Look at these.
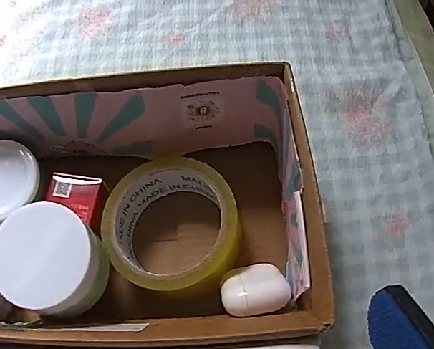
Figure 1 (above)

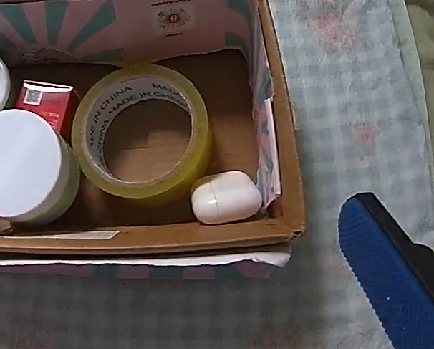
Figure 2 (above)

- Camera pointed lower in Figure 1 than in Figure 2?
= no
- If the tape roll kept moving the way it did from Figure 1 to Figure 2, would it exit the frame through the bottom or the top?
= the top
